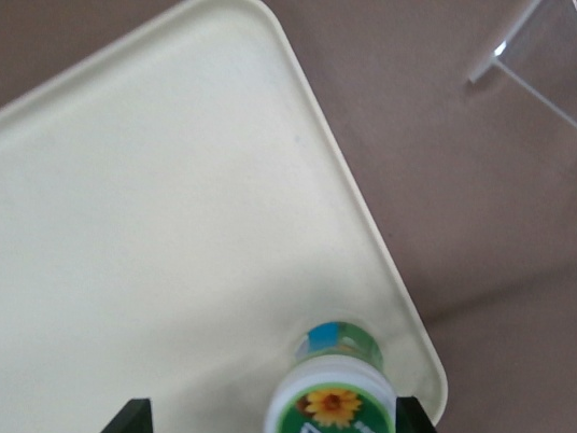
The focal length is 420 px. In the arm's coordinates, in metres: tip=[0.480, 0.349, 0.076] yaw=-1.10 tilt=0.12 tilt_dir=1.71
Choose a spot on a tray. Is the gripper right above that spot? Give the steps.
Tray: at (117, 248)
Going straight down, the gripper lands at: (285, 385)
Gap right in the picture ≈ -0.109 m
Gap up in the picture ≈ 0.053 m
Picture right, in the arm's axes = (cos(yaw), sin(yaw)) = (cos(-1.10), sin(-1.10)) = (0.454, -0.891)
Picture up, in the arm's axes = (-sin(yaw), cos(yaw)) = (0.891, 0.454)
Move = gap right · picture right + gap up · picture up = -0.109 · (0.454, -0.891) + 0.053 · (0.891, 0.454) = (-0.002, 0.121) m
New position = tip + move = (0.480, 0.349) + (-0.002, 0.121) = (0.478, 0.470) m
Distance to move = √((-0.002)² + 0.121²) = 0.121 m
Lined up (within 0.02 m)? 0.121 ≥ 0.02, so no
